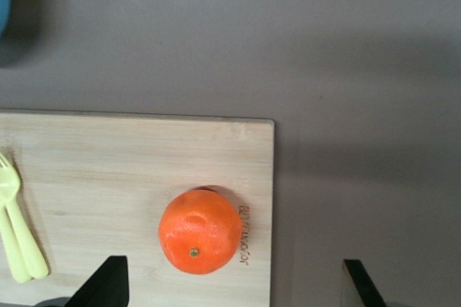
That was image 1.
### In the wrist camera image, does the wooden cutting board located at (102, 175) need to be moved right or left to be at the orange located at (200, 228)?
right

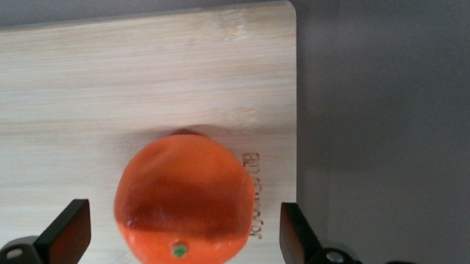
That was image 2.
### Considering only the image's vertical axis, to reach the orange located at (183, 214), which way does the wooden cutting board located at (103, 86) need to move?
down

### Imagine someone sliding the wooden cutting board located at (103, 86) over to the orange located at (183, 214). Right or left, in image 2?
right

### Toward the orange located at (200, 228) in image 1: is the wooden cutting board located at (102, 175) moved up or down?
down

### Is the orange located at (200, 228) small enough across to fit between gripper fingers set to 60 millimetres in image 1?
no

